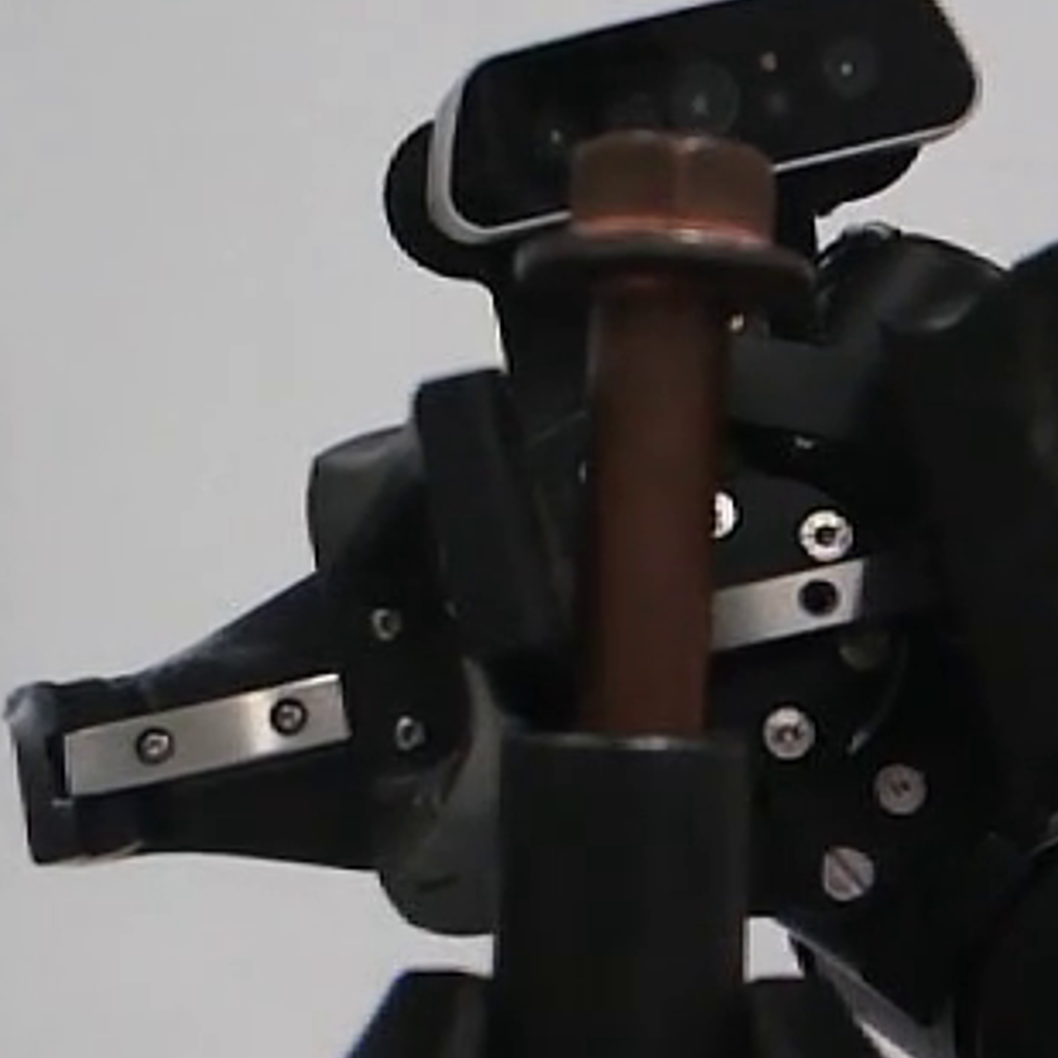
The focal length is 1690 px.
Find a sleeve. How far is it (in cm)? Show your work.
Pixel: (611, 994)
Opposite edges: (495, 994), (741, 1000)
Size in pixels = sqrt((741 - 495)^2 + (1000 - 994)^2) = 246 px
Real size: about 1.6 cm
Depth = focal length * real size / size in pixels = 1690 * 1.6 / 246 = 11.0 cm
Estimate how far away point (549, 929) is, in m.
0.107
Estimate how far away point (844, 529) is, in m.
0.199
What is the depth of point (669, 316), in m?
0.112
